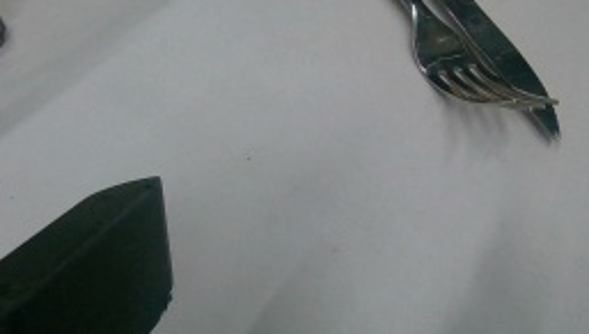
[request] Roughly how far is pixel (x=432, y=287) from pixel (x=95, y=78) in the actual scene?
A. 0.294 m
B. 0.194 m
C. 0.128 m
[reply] C
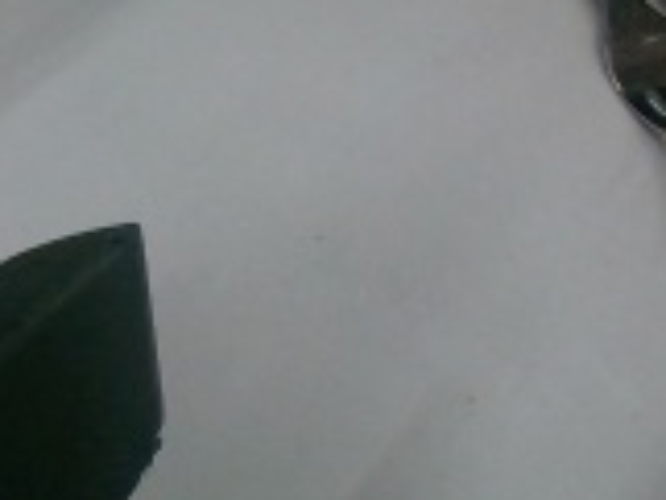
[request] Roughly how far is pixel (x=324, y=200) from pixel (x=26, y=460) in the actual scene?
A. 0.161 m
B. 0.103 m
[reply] B
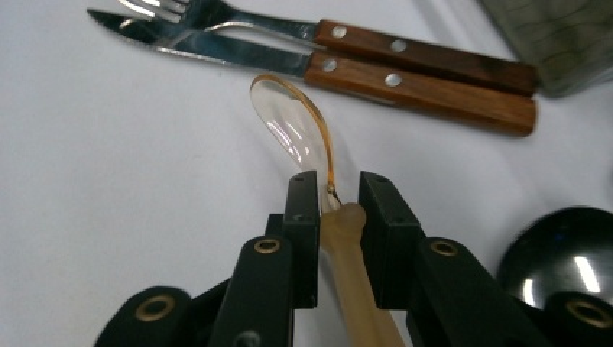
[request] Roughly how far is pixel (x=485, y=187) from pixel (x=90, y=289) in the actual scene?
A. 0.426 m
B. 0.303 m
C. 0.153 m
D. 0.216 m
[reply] C
